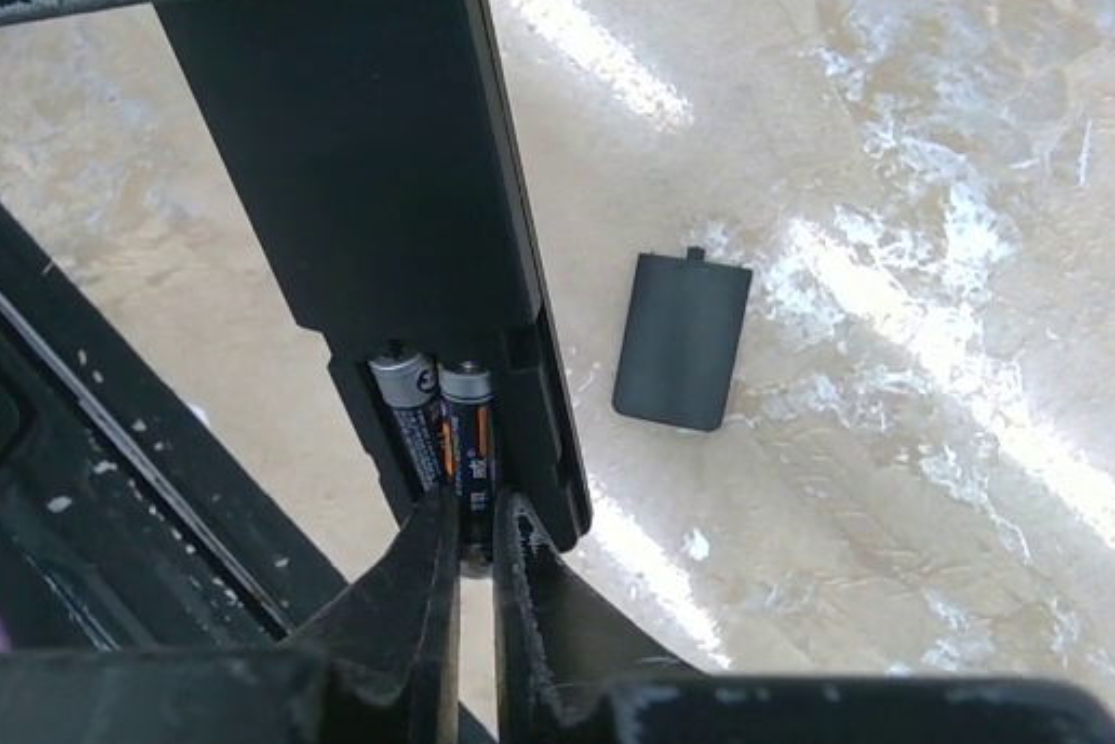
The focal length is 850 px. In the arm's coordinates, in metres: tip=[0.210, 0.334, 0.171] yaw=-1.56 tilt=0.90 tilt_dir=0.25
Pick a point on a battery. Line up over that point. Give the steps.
Battery: pixel (405, 381)
Where the gripper would land: (478, 508)
Error right in the picture ≈ -0.005 m
Error up in the picture ≈ 0.022 m
Picture right, in the arm's axes = (cos(yaw), sin(yaw)) = (cos(-1.56), sin(-1.56)) = (0.011, -1.000)
Picture up, in the arm's axes = (-sin(yaw), cos(yaw)) = (1.000, 0.011)
Move = error right * picture right + error up * picture up = -0.005 * (0.011, -1.000) + 0.022 * (1.000, 0.011) = (0.022, 0.005) m
Target = tip + move = (0.210, 0.334) + (0.022, 0.005) = (0.232, 0.339) m
Length of the move = sqrt(0.022^2 + 0.005^2) = 0.023 m
Lined up to begin with (within 0.02 m)? 0.023 >= 0.02, so no
